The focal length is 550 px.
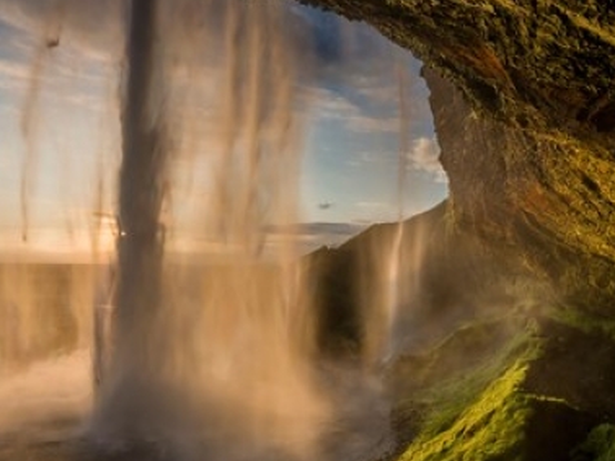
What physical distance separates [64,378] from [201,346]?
1083 cm

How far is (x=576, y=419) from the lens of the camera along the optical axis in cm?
1333

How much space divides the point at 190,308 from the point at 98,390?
18.3 feet

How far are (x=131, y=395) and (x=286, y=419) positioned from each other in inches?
260

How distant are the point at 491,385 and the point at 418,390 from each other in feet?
22.2

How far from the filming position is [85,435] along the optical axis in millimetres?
20934

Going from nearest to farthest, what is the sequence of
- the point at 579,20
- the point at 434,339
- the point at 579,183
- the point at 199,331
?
the point at 579,20
the point at 579,183
the point at 199,331
the point at 434,339

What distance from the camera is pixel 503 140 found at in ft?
62.7

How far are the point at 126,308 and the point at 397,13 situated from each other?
65.4 feet

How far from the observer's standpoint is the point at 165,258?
86.8 feet

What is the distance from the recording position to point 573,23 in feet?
22.7

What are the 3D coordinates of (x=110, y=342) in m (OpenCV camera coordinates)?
(-8.86, 5.05, 24.14)

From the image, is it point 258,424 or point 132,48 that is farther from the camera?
point 132,48

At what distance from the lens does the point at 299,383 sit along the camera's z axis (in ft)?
98.4

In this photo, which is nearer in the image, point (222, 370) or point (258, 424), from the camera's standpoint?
point (258, 424)

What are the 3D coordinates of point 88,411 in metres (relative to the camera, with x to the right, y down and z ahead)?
(-9.77, 8.09, 23.97)

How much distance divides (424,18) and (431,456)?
1122cm

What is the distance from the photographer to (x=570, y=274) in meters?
22.3

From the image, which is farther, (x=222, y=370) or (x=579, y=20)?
(x=222, y=370)

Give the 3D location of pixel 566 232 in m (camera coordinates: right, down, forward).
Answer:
(8.56, 0.07, 18.45)

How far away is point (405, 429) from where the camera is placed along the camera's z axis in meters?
21.4

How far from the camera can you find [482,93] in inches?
492

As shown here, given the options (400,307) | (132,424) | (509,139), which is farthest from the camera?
(400,307)
